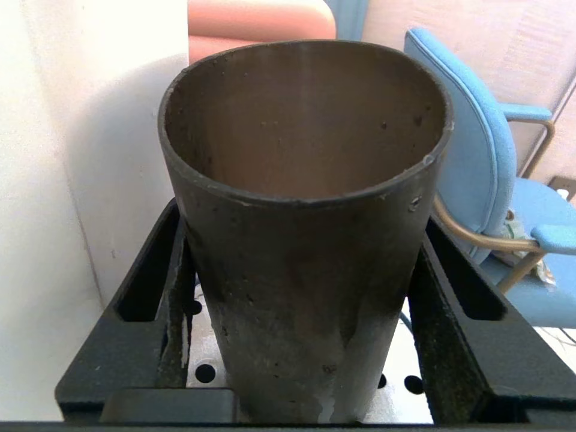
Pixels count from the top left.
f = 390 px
Determine whether point x=310, y=125 is located at a distance greater than 0.2 m from the camera. -> No
Would you say point x=300, y=153 or point x=515, y=90 is farther from the camera? -> It's point x=515, y=90.
Depth estimate for point x=293, y=148, please. (in metres) -> Around 0.147 m.
Depth-wise, point x=508, y=78 or point x=491, y=198: which comes first? -> It looks like point x=491, y=198 is nearer.
I want to know how far point x=266, y=136 is from the camera. (in metres) -> Estimated at 0.141 m.
Quick check: how far is point x=491, y=198 from point x=293, y=148, in metres? -> Best guess: 0.585 m.
distance point x=508, y=78 and point x=310, y=125
(in metres) -> approx 1.239 m
